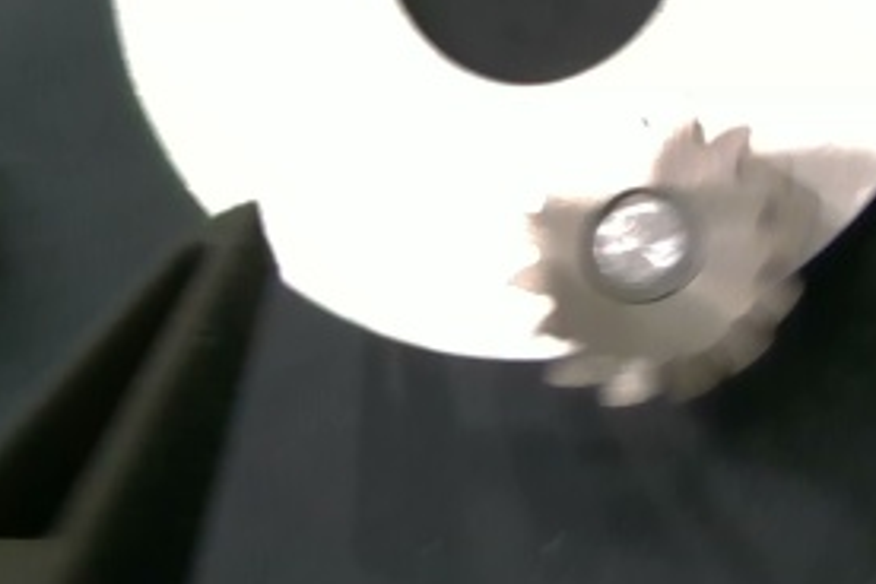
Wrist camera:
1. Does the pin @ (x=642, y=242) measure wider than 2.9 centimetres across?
No.
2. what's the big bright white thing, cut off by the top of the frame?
A flat white ring-shaped disc
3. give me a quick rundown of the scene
A beige toothed gear with a shiny silver round center sits over the lower right of a large white ring, which is on a dark grey surface. Dark gripper fingers reach in from the lower left, with the tip overlapping the ring's edge. The image is a bit blurry and the white part is overexposed.
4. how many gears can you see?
There is one gear in view.
